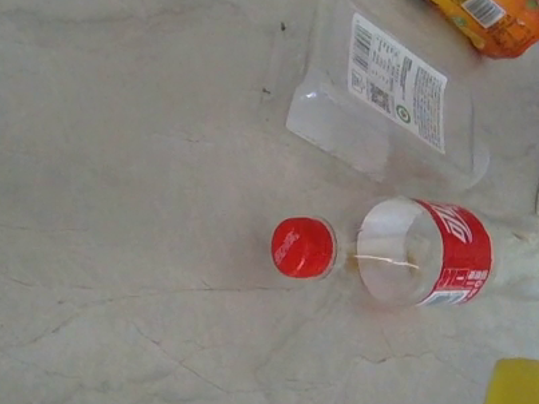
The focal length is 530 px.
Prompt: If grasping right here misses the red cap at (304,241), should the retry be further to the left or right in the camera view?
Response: right

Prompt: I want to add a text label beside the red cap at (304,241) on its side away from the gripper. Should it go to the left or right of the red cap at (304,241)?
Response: right

